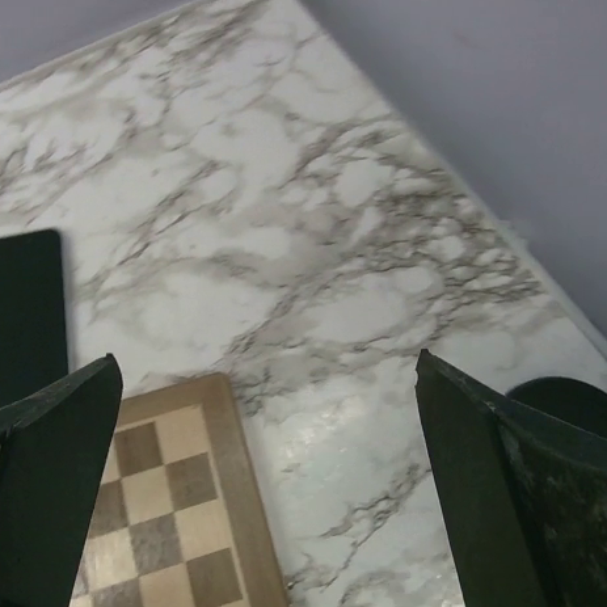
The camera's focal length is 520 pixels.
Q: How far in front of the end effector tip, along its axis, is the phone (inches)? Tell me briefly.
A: That'd be 5.6 inches.
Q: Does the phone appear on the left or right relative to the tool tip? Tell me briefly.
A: It's left for the phone.
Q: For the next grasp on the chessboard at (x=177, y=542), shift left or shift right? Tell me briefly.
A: Left, judging by the image.
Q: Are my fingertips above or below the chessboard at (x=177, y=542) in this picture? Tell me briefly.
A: The fingertips appear above the chessboard at (x=177, y=542) in the picture.
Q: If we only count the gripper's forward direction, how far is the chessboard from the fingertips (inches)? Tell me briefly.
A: It's 0.5 inches.
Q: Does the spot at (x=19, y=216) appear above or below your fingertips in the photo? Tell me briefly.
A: The spot at (x=19, y=216) appears above the fingertips in the photo.
